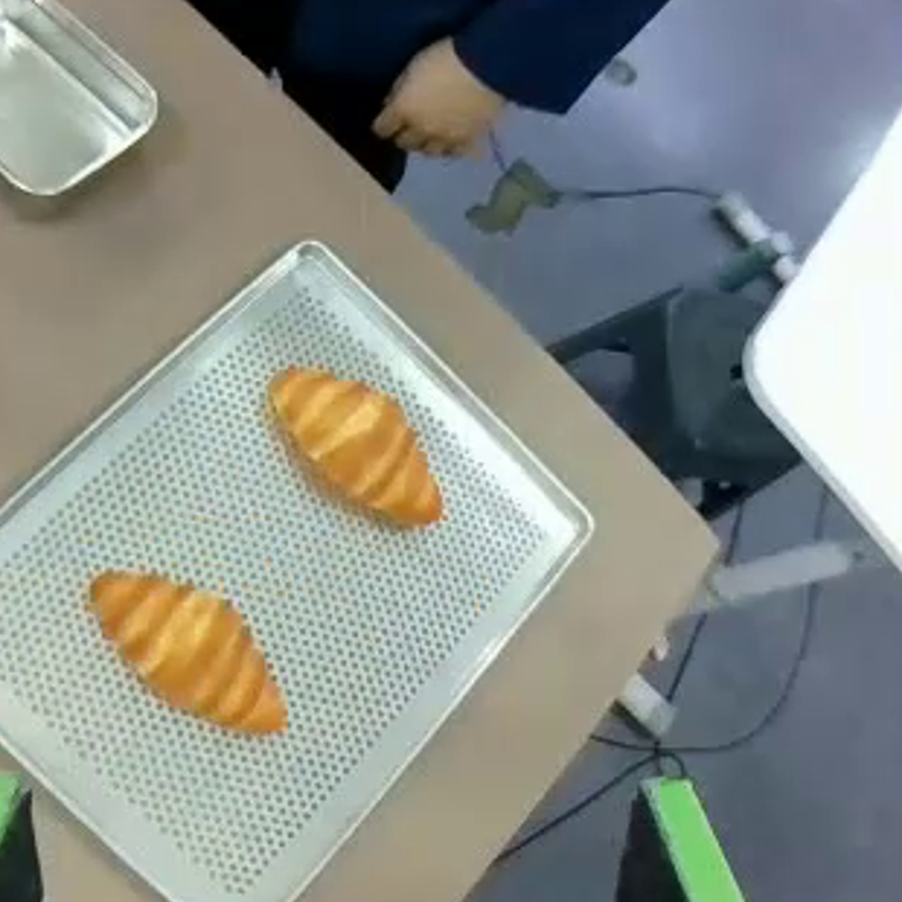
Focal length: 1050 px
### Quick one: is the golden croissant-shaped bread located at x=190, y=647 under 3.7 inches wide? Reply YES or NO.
YES

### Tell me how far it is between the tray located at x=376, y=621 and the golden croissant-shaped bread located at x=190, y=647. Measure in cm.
About 14.5 centimetres

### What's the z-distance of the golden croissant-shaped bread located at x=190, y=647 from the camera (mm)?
About 622 millimetres

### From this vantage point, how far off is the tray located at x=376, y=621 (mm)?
About 710 millimetres

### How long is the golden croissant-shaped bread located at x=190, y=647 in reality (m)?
About 0.137 metres

